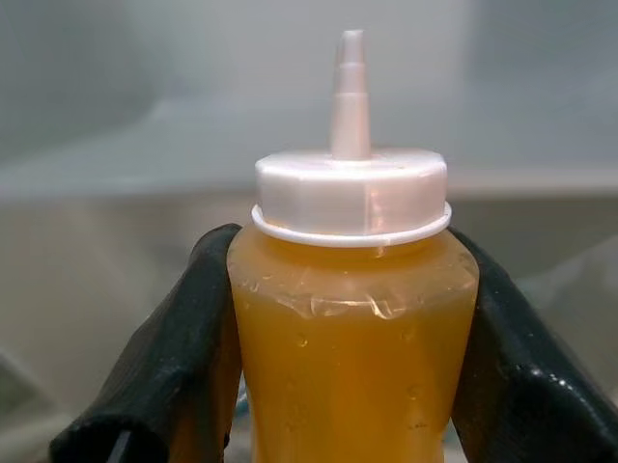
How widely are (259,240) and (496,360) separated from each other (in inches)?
1.63

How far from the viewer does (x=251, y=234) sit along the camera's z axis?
0.07 metres

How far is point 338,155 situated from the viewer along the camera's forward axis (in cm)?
6.7

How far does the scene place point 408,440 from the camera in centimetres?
6.7

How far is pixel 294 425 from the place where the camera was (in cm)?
6.8

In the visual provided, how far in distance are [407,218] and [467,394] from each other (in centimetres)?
3.2

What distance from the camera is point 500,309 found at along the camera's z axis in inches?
2.45

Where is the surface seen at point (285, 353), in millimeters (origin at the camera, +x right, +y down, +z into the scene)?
(-4, 20, 62)

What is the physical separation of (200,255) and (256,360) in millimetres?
21

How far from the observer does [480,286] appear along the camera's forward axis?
6.7 cm

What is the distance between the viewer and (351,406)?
0.06 m

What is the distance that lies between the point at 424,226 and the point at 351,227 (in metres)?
0.01

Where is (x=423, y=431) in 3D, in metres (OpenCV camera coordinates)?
(0.020, 0.035, 0.067)

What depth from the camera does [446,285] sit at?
6.1cm

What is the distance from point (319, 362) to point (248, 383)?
0.061ft

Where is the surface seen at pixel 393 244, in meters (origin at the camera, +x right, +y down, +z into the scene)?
(0.013, 0.002, 0.059)

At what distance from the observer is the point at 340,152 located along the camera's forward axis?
0.07 metres
